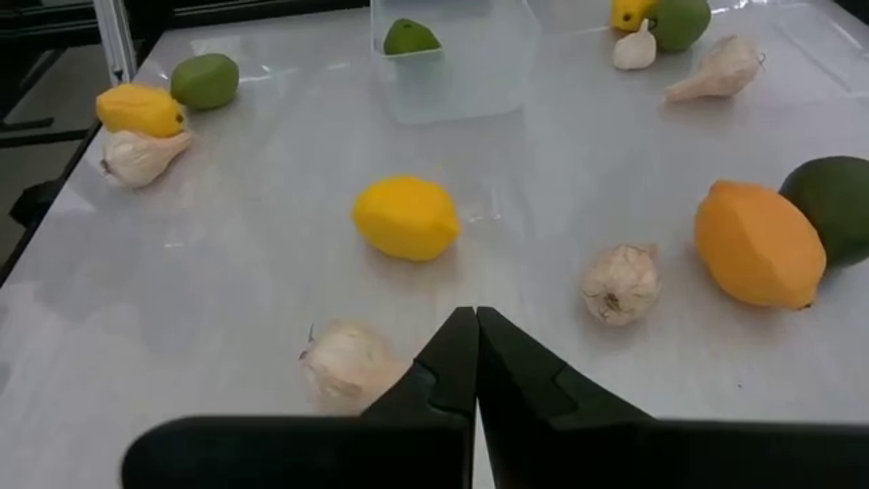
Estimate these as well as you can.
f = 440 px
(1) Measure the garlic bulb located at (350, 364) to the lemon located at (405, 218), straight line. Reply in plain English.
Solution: ~3.5 in
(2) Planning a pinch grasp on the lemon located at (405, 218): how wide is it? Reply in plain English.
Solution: Somewhere near 2.5 in.
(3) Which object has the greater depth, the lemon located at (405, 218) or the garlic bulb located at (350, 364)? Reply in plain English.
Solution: The lemon lies farther out.
